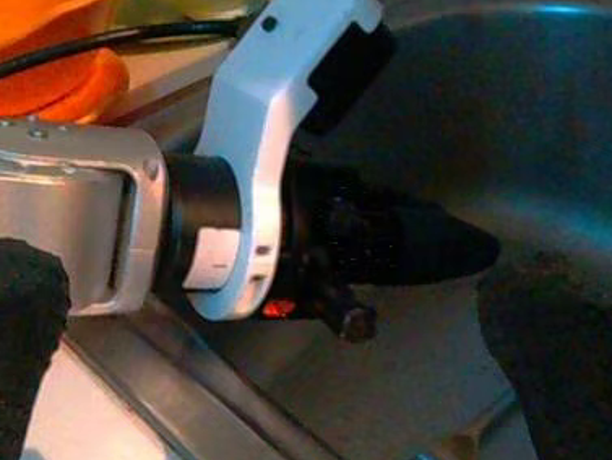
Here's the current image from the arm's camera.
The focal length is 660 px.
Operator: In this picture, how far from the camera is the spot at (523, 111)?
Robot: 45.2 centimeters
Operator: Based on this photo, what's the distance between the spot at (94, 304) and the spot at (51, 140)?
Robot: 4.9 centimeters
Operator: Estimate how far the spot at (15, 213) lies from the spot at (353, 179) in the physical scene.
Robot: 11.6 centimeters
